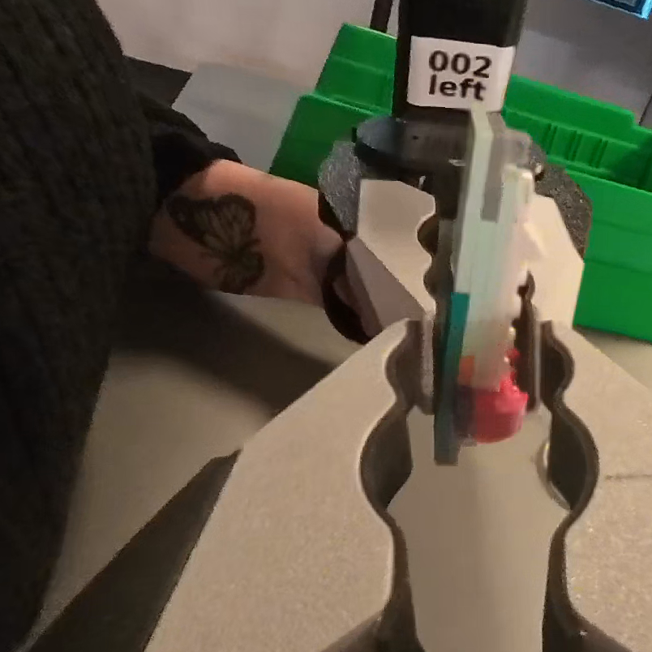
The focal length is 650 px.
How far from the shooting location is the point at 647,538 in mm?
72

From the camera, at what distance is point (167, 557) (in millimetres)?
84

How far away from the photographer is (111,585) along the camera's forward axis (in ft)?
0.267

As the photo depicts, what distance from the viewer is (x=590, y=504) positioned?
7.9 cm

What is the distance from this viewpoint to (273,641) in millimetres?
70

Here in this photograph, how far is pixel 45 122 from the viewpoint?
168mm

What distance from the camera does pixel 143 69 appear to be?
2.913m
